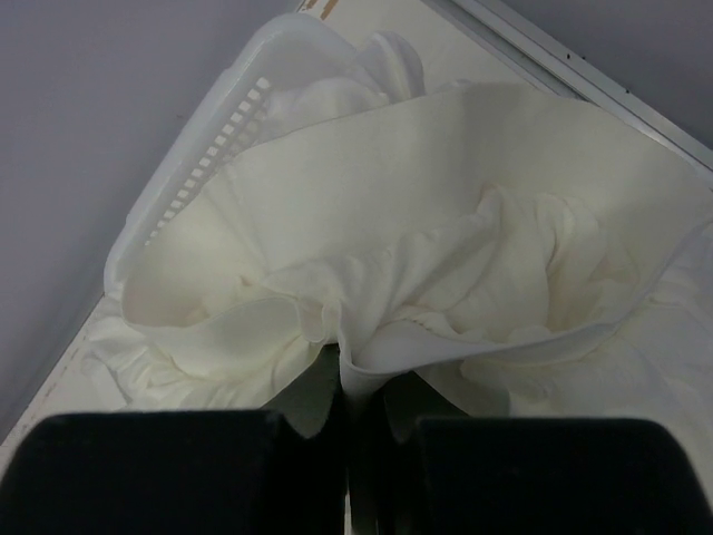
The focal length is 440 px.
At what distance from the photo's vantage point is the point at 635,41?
0.266 metres

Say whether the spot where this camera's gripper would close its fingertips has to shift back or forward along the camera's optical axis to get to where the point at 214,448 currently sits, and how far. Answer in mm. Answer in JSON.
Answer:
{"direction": "back", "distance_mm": 117}

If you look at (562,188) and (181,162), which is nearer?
(562,188)

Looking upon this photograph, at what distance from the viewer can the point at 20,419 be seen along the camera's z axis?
57.8cm

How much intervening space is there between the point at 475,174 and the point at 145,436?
5.78 inches

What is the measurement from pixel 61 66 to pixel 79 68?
0.48 inches

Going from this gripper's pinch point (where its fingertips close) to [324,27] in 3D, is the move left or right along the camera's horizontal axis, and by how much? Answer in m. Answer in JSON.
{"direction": "left", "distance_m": 0.024}

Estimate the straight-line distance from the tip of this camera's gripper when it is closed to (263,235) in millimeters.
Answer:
51

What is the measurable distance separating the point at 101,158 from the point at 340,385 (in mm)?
424

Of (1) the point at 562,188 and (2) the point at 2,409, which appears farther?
(2) the point at 2,409

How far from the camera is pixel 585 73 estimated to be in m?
0.321

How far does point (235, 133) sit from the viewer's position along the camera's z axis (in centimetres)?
31.8

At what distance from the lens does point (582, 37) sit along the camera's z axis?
0.999ft

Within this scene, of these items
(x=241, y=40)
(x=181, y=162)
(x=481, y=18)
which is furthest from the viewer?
(x=241, y=40)

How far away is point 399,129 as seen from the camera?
15.4 centimetres

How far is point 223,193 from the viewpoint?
0.169 metres

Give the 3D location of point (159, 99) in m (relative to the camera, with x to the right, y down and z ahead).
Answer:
(-0.194, -0.165, 0.409)

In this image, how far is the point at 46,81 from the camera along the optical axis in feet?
1.096

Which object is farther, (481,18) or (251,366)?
(481,18)

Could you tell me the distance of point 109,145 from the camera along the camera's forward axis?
1.341 feet

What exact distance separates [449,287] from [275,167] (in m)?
0.076

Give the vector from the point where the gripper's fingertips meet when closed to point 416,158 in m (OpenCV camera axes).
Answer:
(0.019, -0.059, 0.005)

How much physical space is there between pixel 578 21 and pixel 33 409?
726 millimetres

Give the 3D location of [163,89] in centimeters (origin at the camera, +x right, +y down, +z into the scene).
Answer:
(-18.8, -17.2, 40.4)

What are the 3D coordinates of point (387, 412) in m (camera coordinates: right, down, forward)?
(0.004, 0.025, 0.078)

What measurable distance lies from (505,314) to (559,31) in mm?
280

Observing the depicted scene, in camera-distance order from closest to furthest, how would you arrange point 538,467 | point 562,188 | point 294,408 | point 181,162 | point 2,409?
point 538,467
point 294,408
point 562,188
point 181,162
point 2,409
